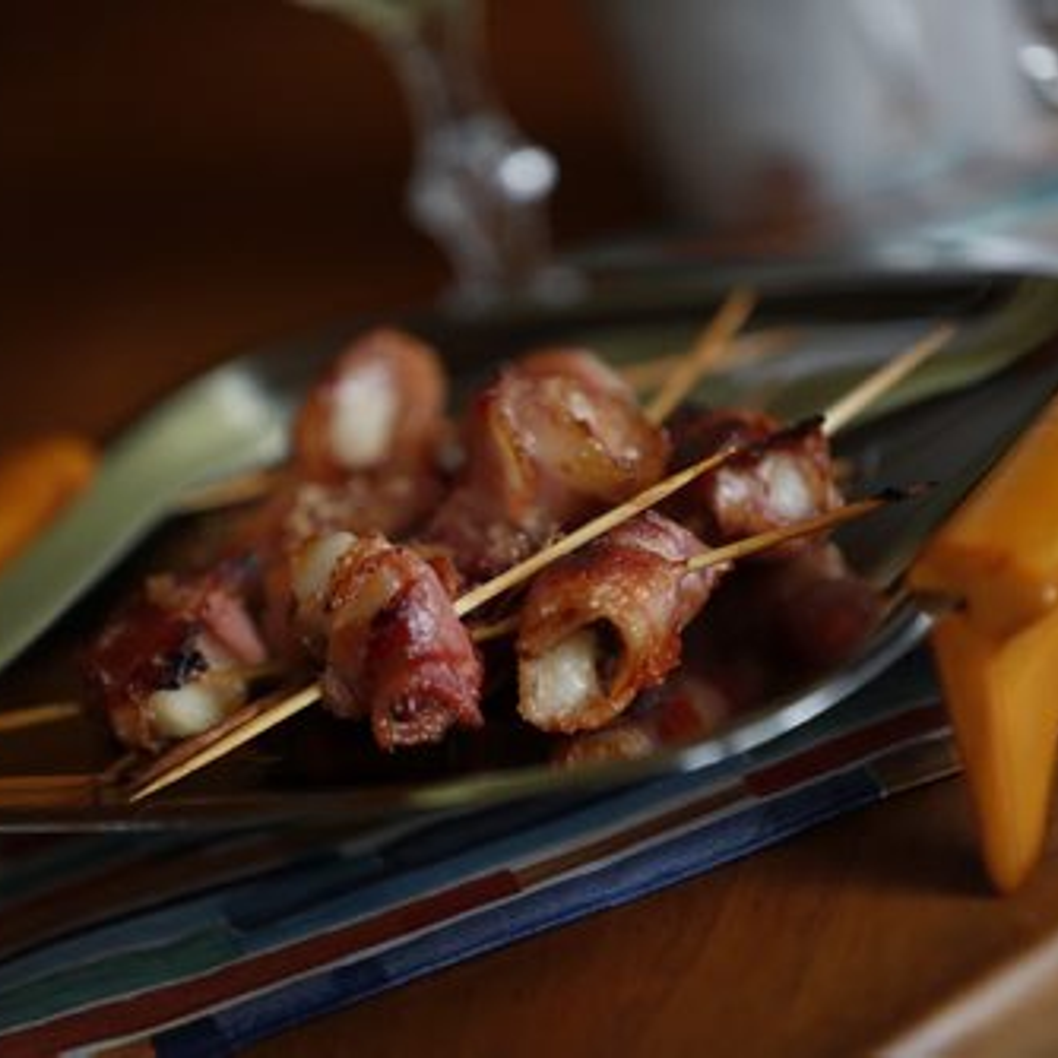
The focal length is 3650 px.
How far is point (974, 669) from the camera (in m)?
0.574
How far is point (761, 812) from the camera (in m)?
0.616
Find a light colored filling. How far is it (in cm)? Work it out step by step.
Pixel: (362, 416)
Opposite edges: (353, 467), (372, 365)
Span in the image = √((372 − 353)² + (467 − 365)²) = 104 px
Physical span ≈ 2.1 cm
Distance = focal length × physical span / span in the image = 3650 × 2.1 / 104 = 73.7 cm
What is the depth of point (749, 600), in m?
0.638
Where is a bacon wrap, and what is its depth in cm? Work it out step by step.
Pixel: (543, 460)
Opposite edges: (445, 549), (625, 384)
Span in the image = √((625 − 445)² + (549 − 384)²) = 244 px
Physical span ≈ 4.5 cm
Distance = focal length × physical span / span in the image = 3650 × 4.5 / 244 = 67.3 cm
